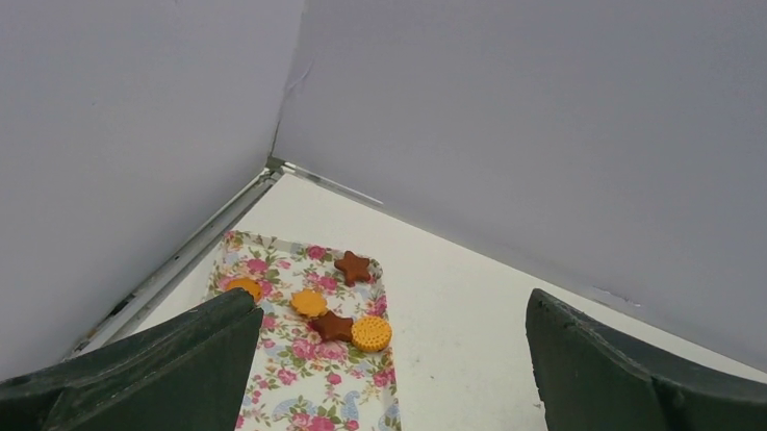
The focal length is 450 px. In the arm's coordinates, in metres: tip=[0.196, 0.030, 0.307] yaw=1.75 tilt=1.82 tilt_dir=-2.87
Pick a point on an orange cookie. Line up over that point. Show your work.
Orange cookie: pixel (371, 330)
Going straight down, the gripper lands: below the picture
Offset right in the picture ≈ 0.068 m
Offset up in the picture ≈ 0.257 m
Picture right, in the arm's axes = (cos(yaw), sin(yaw)) = (cos(1.75), sin(1.75)) = (-0.178, 0.984)
Picture up, in the arm's axes = (-sin(yaw), cos(yaw)) = (-0.984, -0.178)
Move = offset right × picture right + offset up × picture up = 0.068 × (-0.178, 0.984) + 0.257 × (-0.984, -0.178) = (-0.265, 0.021) m
Target = tip + move = (0.196, 0.030) + (-0.265, 0.021) = (-0.069, 0.051) m
Length of the move = √((-0.265)² + 0.021²) = 0.266 m
Lined up before the move (within 0.02 m)? 0.266 ≥ 0.02, so no
